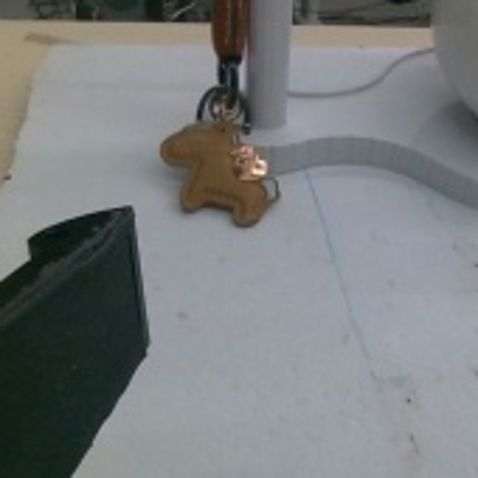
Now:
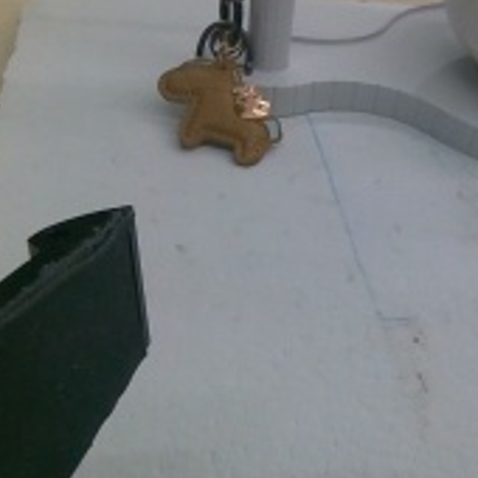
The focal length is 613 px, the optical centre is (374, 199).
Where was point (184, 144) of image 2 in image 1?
[185, 208]
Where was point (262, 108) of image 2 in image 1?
[260, 167]
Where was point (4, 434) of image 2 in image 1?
on the gripper
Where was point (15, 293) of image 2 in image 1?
on the gripper
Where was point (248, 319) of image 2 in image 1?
[246, 385]
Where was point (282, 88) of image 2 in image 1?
[279, 147]
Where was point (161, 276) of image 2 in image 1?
[163, 345]
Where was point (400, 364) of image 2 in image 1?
[393, 425]
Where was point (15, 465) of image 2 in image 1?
on the gripper
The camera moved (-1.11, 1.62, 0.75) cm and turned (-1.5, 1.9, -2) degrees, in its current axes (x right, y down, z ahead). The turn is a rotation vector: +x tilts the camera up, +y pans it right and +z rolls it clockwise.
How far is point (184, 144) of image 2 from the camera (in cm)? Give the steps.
Same point in image 1: (185, 208)
Lens distortion: small
With the camera's turn undone = (185, 208) rotated by (1.5, -1.9, 2) degrees = (163, 185)
Shift in y = 185 - 144 = 41 px
Pixels from centre = 185 - 199 = -14 px
Depth = (focal length × move down - pixels from centre × move ahead) / shift = (613 × 1.62 - (-14) × 0.75) / 41 = (993.06 - (-10.5)) / 41 = 1003.56 / 41 = 24.5 cm
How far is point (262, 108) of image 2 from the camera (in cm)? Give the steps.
Same point in image 1: (260, 167)
Lens distortion: small
With the camera's turn undone = (260, 167) rotated by (1.5, -1.9, 2) degrees = (240, 146)
Shift in y = 146 - 108 = 38 px
Pixels from centre = 146 - 199 = -53 px
Depth = (focal length × move down - pixels from centre × move ahead) / shift = (613 × 1.62 - (-53) × 0.75) / 38 = (993.06 - (-39.75)) / 38 = 1032.81 / 38 = 27.2 cm
